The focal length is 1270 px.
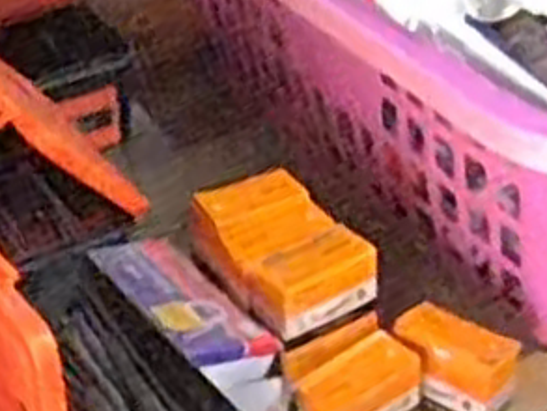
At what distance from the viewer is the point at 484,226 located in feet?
1.982

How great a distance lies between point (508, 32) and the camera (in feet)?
2.064

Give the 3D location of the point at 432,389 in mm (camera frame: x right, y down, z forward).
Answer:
(71, 82, 569)

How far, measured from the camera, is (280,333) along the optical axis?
558 mm

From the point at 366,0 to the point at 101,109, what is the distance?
0.202m

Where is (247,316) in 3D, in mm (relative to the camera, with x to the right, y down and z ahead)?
(-12, 50, 573)

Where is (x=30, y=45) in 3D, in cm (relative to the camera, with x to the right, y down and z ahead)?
(-14.8, -9.7, 77.6)

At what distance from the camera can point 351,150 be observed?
27.03 inches

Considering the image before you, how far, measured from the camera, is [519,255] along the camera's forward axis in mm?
590

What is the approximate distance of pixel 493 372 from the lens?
55.2 cm

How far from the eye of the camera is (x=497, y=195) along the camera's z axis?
583mm

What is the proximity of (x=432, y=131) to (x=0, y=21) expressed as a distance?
0.290 meters

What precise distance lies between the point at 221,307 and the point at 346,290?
0.056m

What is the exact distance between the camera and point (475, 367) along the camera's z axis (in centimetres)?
55.3

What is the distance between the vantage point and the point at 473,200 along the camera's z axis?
0.601 m

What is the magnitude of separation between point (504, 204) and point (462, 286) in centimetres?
8.5

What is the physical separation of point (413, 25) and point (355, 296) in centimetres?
13.3

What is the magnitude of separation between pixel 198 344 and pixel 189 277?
0.194 ft
